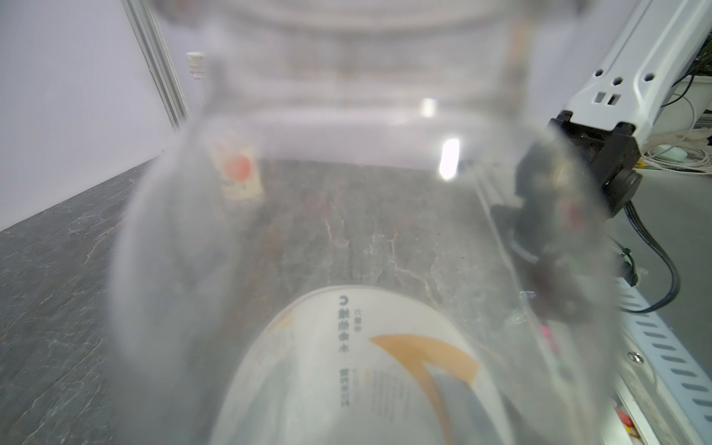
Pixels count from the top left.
Seen from the camera, the spot at pixel (x=106, y=85) lies further off than the spot at pixel (x=128, y=294) by about 26 cm.
The distance from the camera to the spot at pixel (x=610, y=349) comes out to 22 cm.
The scene depth at the spot at pixel (x=601, y=419) is 19 cm.
Looking at the spot at pixel (x=64, y=13) and the spot at pixel (x=99, y=317), the camera sits closer to the spot at pixel (x=99, y=317).
A straight line from the spot at pixel (x=64, y=13) to the spot at pixel (x=106, y=85) would be 11 cm long.
From where the picture was taken, the spot at pixel (x=134, y=353) is about 21 cm away.
